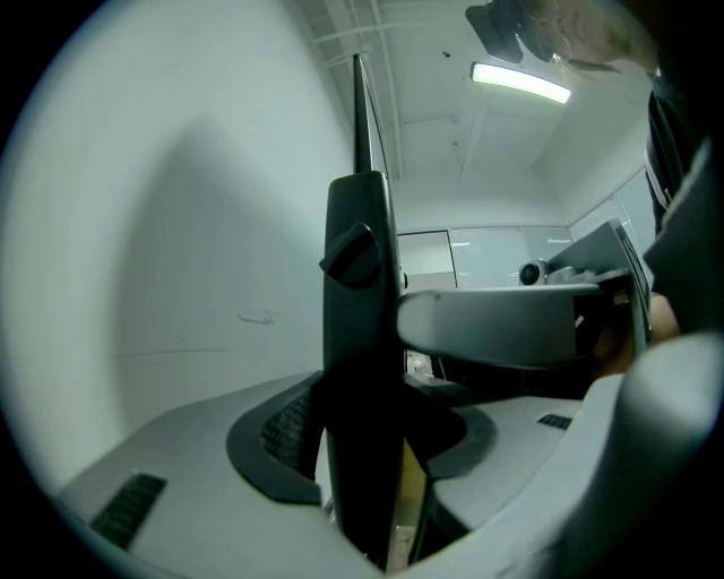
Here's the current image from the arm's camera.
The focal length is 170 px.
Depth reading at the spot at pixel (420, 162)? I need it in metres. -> 2.13 meters.
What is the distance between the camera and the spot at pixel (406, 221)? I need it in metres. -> 2.26 meters.
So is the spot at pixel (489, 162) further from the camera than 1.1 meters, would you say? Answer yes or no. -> Yes.
